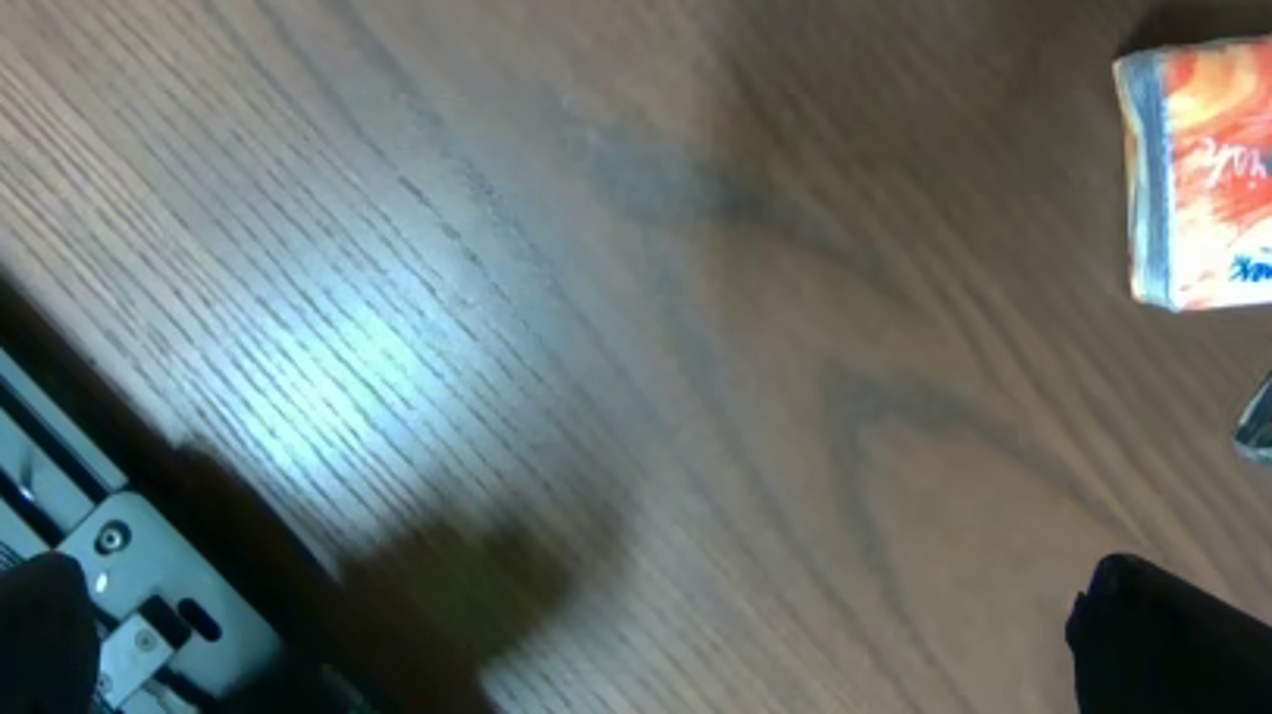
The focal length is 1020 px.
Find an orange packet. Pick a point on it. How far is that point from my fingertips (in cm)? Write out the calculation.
Where the fingertips would meet: at (563, 620), depth ≈ 9.5 cm
Orange packet: at (1232, 101), depth ≈ 27.1 cm
Ahead = object depth - fingertip depth = 27.1 - 9.5 = 17.6 cm
Right of the fingertips ≈ 17.8 cm
Down from the fingertips ≈ -7.6 cm
Straight-line distance = sqrt(ahead^2 + right^2 + down^2) = sqrt(17.6^2 + 17.8^2 + (-7.6)^2) = 26.2 cm
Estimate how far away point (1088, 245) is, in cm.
30.7
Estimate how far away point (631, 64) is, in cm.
30.9
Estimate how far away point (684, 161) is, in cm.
31.0
